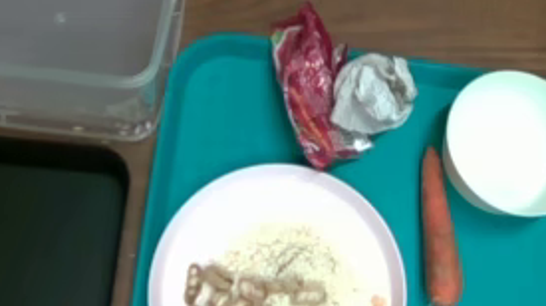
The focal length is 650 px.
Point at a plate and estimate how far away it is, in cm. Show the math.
Location: (273, 193)
Edges: (149, 296), (406, 296)
Apparent size = 406 − 149 = 257 px
Real size ≈ 18.6 cm
Depth = focal length × real size / apparent size = 650 × 18.6 / 257 = 47.0 cm
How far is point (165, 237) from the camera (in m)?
0.464
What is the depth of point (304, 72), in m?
0.512
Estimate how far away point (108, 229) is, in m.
0.480
